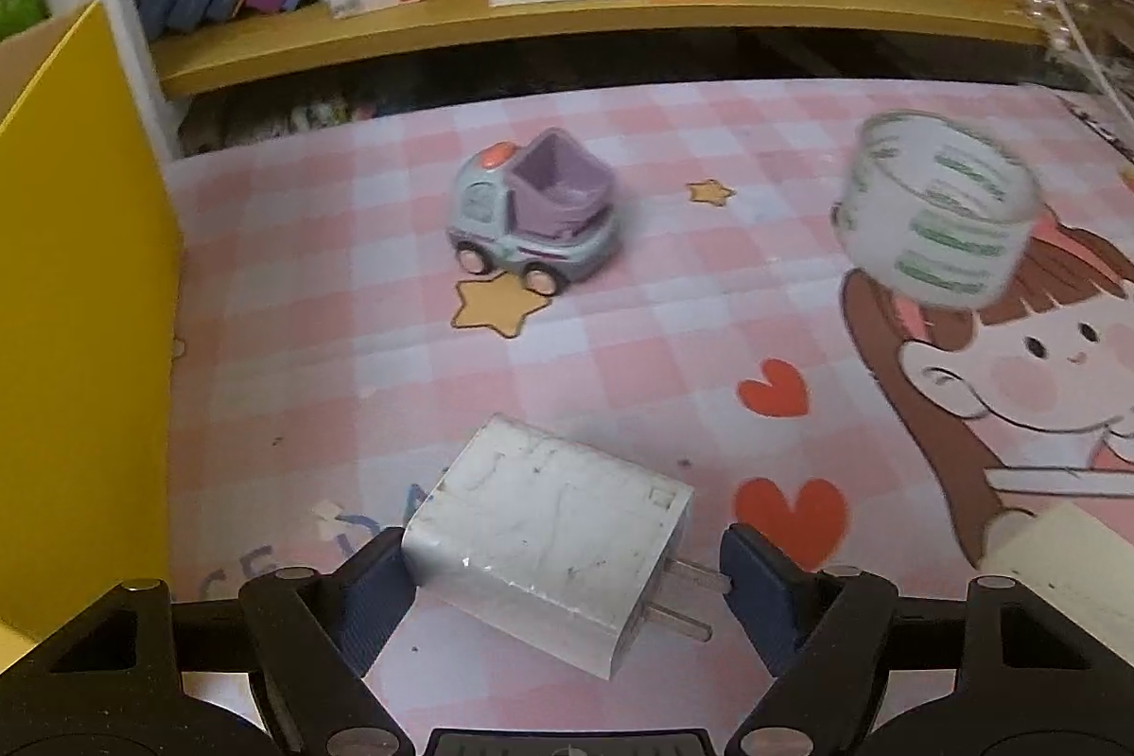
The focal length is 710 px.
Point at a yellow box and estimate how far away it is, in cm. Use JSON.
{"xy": [5, 330], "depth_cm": 11.7}
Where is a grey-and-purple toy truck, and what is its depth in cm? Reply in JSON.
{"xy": [532, 225], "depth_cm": 24.0}
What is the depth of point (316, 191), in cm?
30.1
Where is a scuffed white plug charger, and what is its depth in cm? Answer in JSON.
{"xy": [543, 548], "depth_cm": 13.3}
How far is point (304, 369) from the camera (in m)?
0.232
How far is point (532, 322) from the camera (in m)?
0.246
